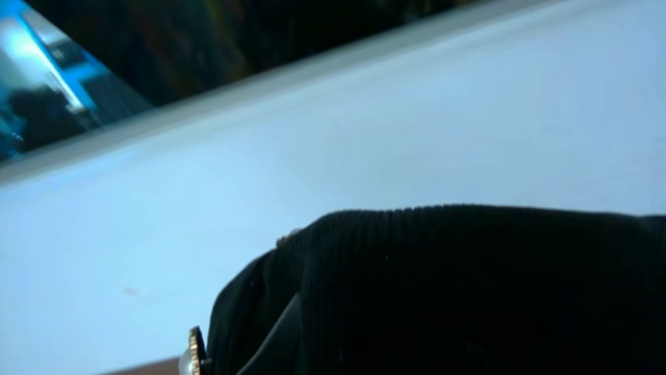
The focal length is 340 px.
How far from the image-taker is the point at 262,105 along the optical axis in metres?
0.354

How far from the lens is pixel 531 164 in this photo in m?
0.400

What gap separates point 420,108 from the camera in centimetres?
35.8

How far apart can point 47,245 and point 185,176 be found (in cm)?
22.5

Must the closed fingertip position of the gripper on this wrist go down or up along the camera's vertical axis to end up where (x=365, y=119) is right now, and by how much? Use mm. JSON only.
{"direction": "up", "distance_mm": 107}

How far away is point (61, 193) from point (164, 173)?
13.2cm

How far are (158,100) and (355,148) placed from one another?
25.1 cm

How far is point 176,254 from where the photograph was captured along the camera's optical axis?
1.469ft

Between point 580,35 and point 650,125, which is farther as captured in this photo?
point 650,125

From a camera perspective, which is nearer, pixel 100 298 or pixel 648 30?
pixel 648 30

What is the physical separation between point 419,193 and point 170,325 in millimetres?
430

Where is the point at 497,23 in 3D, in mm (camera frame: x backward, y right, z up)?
(-325, 157, 159)

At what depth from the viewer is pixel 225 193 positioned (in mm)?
401

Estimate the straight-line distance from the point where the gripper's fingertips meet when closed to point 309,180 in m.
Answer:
0.305

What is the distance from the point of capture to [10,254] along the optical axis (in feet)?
1.446

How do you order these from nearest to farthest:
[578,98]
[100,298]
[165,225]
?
[578,98] < [165,225] < [100,298]

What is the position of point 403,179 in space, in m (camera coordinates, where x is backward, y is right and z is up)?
(-0.402, 0.080, 0.010)

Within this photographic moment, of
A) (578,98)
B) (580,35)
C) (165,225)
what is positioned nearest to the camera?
(580,35)

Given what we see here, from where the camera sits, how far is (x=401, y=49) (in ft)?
1.118

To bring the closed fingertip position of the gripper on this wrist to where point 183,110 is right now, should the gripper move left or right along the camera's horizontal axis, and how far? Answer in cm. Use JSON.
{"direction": "left", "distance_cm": 17.0}

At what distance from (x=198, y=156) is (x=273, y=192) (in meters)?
0.093

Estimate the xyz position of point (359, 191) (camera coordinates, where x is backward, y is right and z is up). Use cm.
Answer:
(-40.7, 2.9, -0.4)

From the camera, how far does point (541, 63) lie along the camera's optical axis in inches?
13.36

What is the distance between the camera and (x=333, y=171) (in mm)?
392

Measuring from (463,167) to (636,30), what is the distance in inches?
8.06

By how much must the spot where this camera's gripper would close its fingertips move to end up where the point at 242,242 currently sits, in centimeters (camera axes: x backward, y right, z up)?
(-34.5, -12.0, -3.7)

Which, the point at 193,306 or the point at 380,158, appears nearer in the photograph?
the point at 380,158
